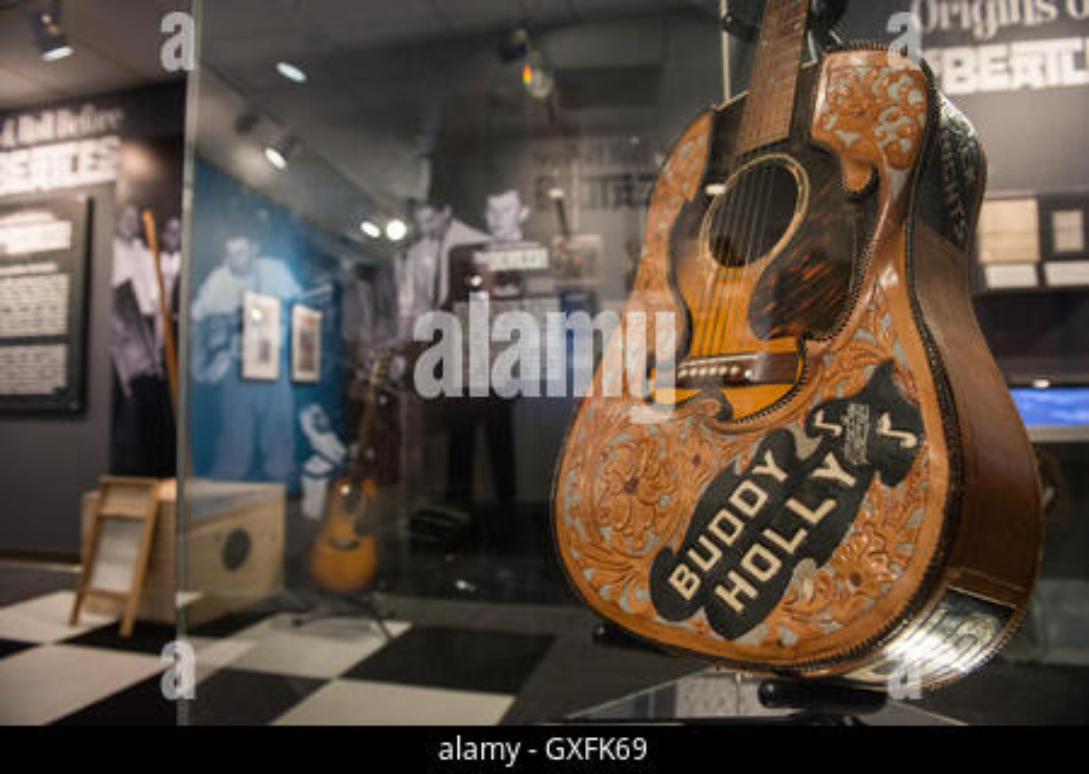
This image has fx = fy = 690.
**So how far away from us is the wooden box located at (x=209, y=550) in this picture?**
roughly 260.1 centimetres

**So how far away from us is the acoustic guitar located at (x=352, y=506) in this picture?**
roughly 309.8 centimetres

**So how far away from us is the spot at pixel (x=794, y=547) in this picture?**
roughly 131.7 centimetres

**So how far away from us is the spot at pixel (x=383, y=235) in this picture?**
roughly 263.9 centimetres

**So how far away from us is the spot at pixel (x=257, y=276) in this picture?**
roughly 283.0 centimetres

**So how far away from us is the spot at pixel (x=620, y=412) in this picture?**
roughly 156.1 centimetres

